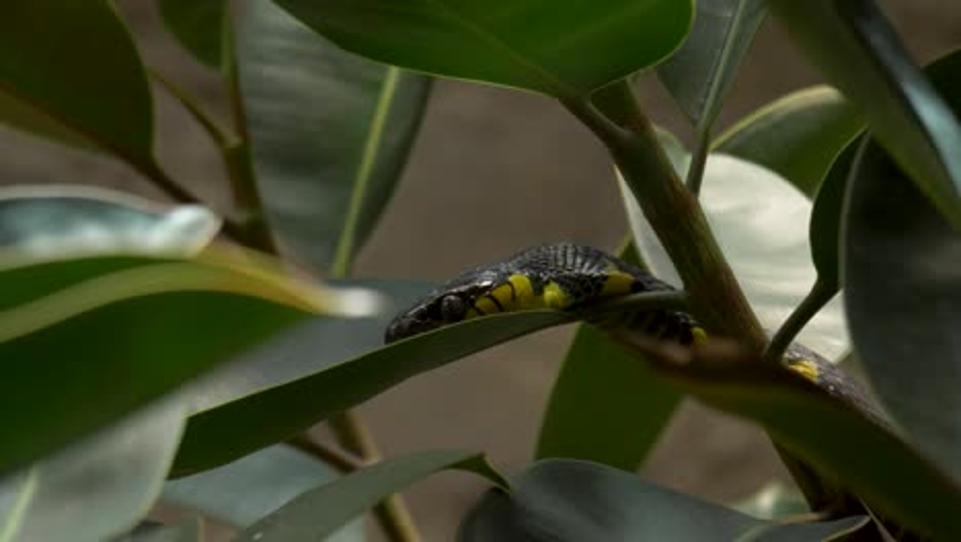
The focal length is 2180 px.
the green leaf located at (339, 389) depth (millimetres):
593
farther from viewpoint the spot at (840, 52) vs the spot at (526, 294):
spot at (526, 294)
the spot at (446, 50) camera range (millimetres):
596
